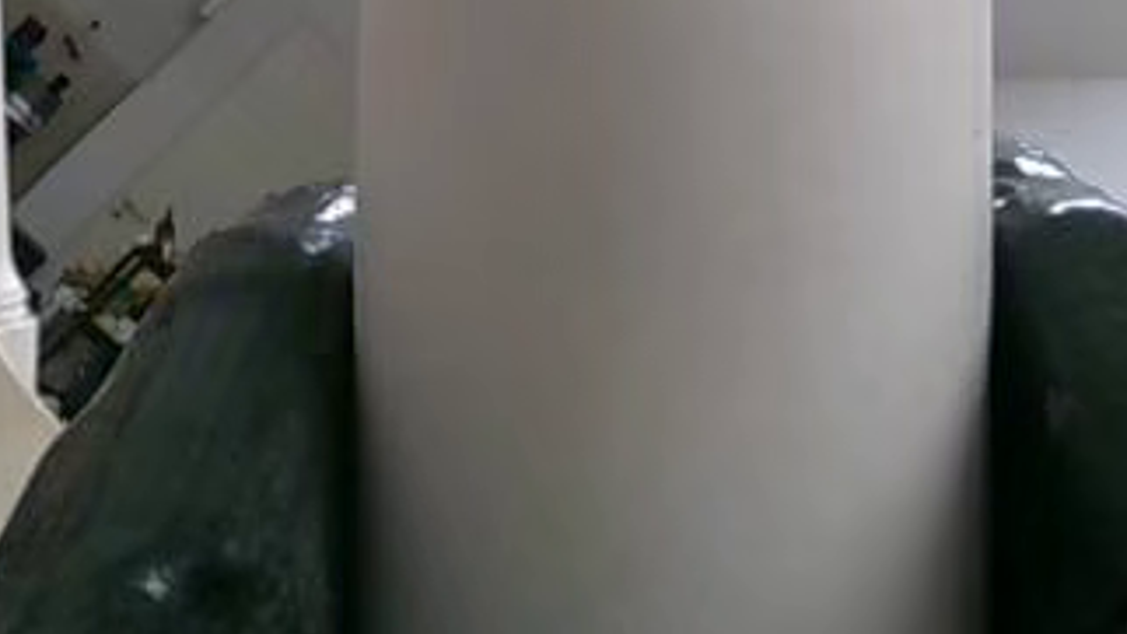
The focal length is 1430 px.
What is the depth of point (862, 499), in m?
0.066
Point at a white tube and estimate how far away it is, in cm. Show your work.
Position in the image: (677, 85)
Opposite edges: (362, 56), (988, 56)
Size in the image = 988 - 362 = 626 px
Actual size ≈ 3.1 cm
Distance from the camera = focal length × actual size / size in the image = 1430 × 3.1 / 626 = 7.1 cm
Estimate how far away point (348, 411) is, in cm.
7.2
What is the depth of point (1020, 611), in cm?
6.6
